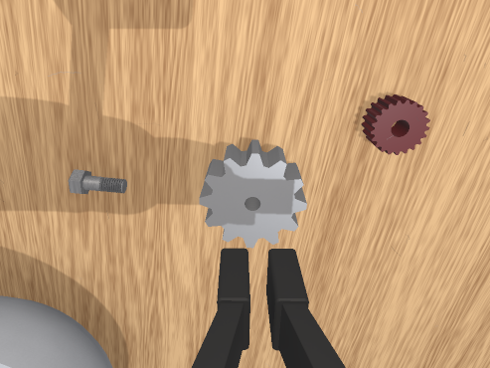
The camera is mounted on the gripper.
### Please report the distance between the fingertips and the gear @ (256, 184).
[A] 1.8 inches [B] 1.0 inches [C] 0.3 inches [D] 0.6 inches
A

### How far away does the bowl @ (12, 347) sit from the point where this was shot?
[A] 4.0 inches [B] 5.8 inches
B

### How far should I advance the hand so its fingertips are level with the gear @ (401, 130)?
[A] 0.4 inches [B] 1.0 inches [C] 2.1 inches [D] 0.2 inches
C

### How far back from the lens is the bolt @ (94, 182)?
[A] 6.6 inches [B] 14.1 inches
A

